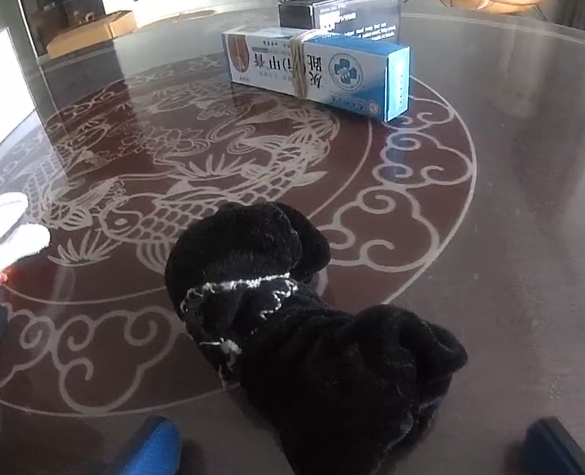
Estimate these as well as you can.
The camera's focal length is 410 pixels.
[INFO] further back: pixel <330, 442> or pixel <248, 423>: pixel <248, 423>
[INFO] pixel <546, 394> depth from viewpoint: 11.5 cm
[INFO] 3D dist pixel <441, 202> to pixel <248, 423>: 13.4 cm
[INFO] more remote of pixel <463, 58> and pixel <582, 94>: pixel <463, 58>
